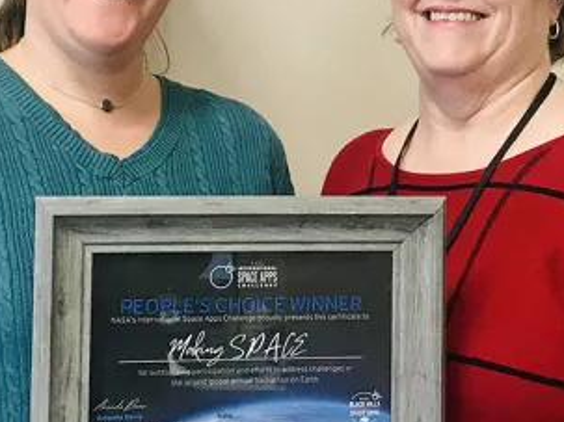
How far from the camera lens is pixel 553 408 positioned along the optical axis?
44.0 inches

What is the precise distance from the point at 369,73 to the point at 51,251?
874 mm

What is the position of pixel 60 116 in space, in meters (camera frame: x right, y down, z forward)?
(-0.24, -0.10, 1.19)

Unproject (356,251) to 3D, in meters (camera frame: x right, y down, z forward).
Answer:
(0.07, 0.04, 1.01)

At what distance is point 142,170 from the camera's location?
1.20 metres

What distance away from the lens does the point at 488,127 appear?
1286mm

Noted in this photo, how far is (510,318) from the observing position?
1130 millimetres

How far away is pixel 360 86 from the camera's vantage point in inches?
67.0

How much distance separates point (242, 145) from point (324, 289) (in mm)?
358

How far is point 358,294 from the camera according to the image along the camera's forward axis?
1020 mm

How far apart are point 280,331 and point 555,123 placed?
43cm

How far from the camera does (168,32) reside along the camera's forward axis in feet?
5.26

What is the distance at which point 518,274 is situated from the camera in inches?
44.7

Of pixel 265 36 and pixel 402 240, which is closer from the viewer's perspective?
pixel 402 240

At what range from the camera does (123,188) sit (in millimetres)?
1174

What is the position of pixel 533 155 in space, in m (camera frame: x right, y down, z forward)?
(0.27, -0.06, 1.20)

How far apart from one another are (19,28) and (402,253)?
627 mm

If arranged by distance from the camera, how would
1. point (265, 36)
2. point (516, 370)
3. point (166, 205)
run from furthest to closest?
1. point (265, 36)
2. point (516, 370)
3. point (166, 205)

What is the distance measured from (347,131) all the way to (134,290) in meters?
0.79

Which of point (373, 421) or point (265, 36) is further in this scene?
point (265, 36)

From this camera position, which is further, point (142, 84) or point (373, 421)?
point (142, 84)

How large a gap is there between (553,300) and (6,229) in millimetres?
557

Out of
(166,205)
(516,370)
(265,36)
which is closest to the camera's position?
(166,205)
